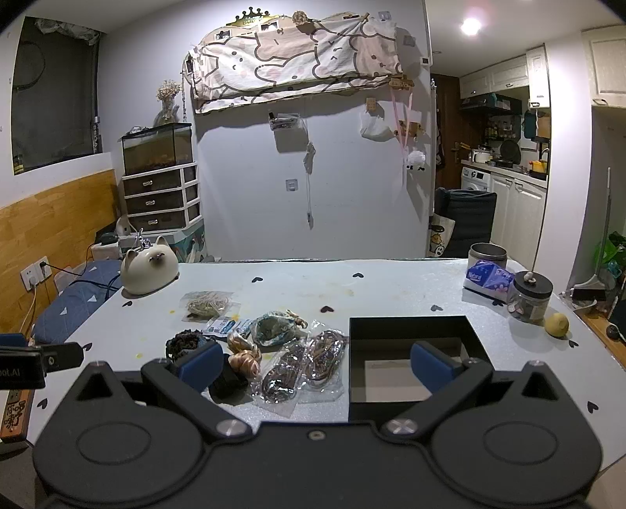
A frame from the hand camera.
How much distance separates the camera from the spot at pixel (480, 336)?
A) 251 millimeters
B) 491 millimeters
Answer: B) 491 millimeters
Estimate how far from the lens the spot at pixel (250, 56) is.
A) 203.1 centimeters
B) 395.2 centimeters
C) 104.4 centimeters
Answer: C) 104.4 centimeters
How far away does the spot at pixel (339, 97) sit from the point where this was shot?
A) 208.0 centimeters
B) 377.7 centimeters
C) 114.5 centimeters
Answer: C) 114.5 centimeters
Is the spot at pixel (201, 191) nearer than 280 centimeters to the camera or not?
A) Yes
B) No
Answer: A) Yes
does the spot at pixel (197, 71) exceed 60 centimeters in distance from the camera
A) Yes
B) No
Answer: A) Yes
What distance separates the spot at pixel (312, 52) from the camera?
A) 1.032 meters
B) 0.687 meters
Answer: A) 1.032 meters
